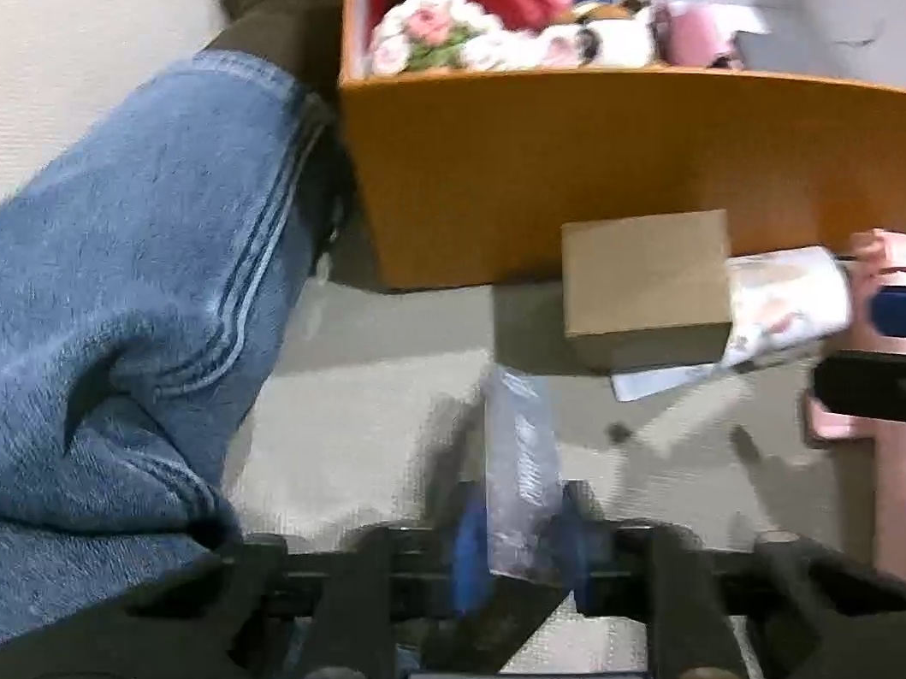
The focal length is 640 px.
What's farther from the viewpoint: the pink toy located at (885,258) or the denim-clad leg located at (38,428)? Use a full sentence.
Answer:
Of the pink toy located at (885,258) and the denim-clad leg located at (38,428), the more distant from the viewpoint is the pink toy.
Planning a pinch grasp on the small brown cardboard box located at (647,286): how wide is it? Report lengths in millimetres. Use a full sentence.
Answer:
The small brown cardboard box located at (647,286) is roughly 60 mm across.
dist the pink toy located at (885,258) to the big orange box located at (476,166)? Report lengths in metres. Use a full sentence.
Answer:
Measured in 3D, the distance from the pink toy located at (885,258) to the big orange box located at (476,166) is 0.191 m.
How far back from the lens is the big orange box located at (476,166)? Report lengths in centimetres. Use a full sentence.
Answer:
The big orange box located at (476,166) has a depth from the camera of 23.1 cm.
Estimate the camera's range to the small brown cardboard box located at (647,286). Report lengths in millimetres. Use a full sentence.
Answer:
In camera coordinates, the small brown cardboard box located at (647,286) has a depth of 227 mm.
